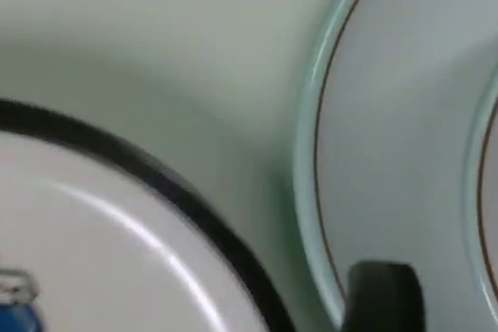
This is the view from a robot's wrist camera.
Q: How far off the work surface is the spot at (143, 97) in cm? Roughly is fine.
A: Its height is 0 cm.
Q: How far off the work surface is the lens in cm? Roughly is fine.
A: The camera is at 28 cm.
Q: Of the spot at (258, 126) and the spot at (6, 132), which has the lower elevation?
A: The spot at (258, 126) is lower.
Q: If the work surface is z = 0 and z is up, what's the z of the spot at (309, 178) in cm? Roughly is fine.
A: It's 2 cm up.
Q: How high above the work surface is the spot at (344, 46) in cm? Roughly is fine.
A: It's 2 cm up.
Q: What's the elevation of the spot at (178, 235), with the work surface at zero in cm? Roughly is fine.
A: Its height is 2 cm.
